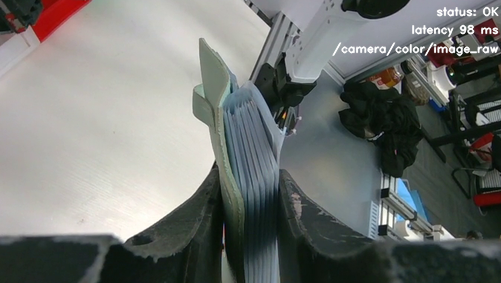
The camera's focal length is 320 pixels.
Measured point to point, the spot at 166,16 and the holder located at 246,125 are 22.6 inches apart.
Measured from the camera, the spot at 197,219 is 3.5 inches away.
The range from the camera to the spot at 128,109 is 20.3 inches.
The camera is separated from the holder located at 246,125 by 4.9 inches.
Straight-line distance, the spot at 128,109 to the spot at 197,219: 18.5 inches.
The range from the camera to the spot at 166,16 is 24.5 inches.
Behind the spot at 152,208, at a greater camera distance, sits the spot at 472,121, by 137.5 inches.
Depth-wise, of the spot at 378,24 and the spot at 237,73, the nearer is the spot at 237,73.
